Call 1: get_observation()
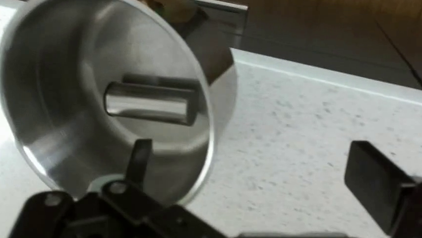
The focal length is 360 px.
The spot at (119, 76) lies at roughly 341 millimetres from the camera.
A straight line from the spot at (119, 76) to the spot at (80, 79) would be 38 millimetres long.
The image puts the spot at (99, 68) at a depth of 341 millimetres.
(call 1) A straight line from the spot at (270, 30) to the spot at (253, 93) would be 243 millimetres long.
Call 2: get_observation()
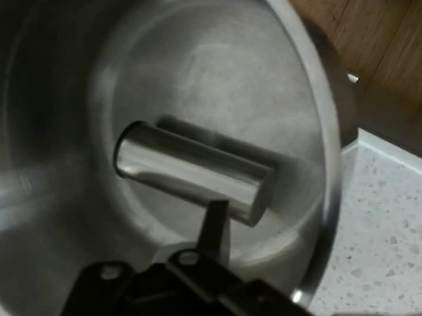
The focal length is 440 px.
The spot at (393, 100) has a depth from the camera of 1013 millimetres.
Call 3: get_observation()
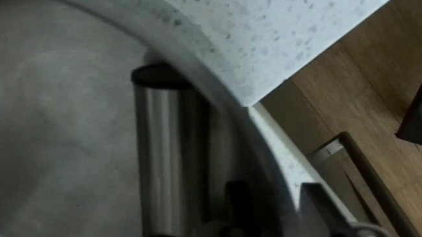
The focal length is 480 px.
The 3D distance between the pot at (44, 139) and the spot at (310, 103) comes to 963 millimetres.
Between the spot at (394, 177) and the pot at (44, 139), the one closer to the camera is the pot at (44, 139).
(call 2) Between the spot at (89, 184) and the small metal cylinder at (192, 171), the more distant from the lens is the spot at (89, 184).
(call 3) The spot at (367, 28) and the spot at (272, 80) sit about 939 millimetres from each other.
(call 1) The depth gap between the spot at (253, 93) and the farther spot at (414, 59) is 186 millimetres.
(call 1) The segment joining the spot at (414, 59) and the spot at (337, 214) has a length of 279 millimetres.
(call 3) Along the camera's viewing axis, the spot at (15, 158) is 228 millimetres out.
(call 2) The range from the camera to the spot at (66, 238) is 234 millimetres.
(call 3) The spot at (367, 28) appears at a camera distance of 1084 millimetres.
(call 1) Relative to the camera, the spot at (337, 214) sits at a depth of 334 millimetres.
